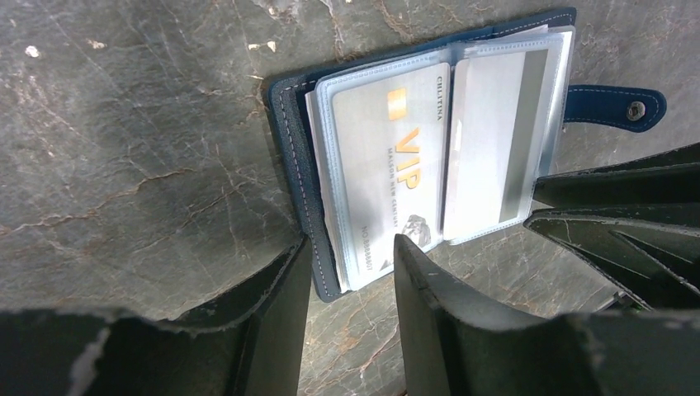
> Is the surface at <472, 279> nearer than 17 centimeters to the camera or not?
no
